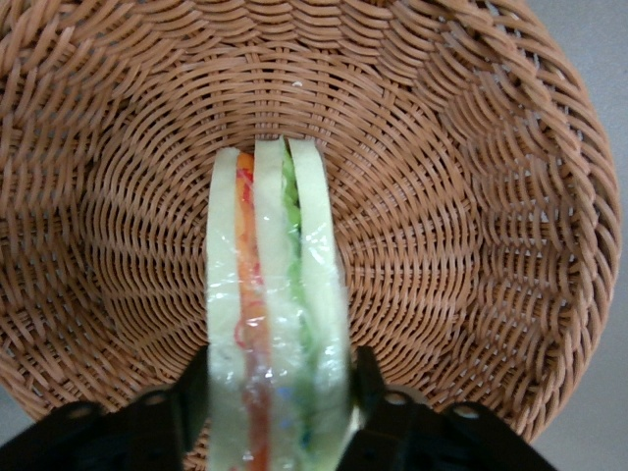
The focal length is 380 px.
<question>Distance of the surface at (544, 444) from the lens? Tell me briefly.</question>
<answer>The estimated depth of the surface at (544, 444) from the camera is 0.250 metres.</answer>
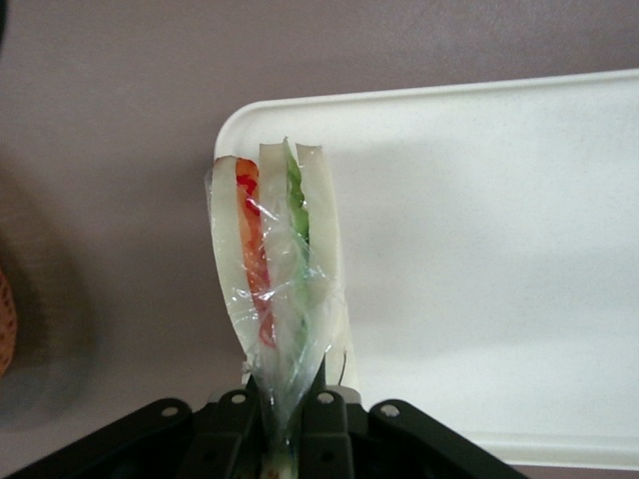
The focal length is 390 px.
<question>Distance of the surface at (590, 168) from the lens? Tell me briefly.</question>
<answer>The estimated depth of the surface at (590, 168) from the camera is 0.220 metres.</answer>
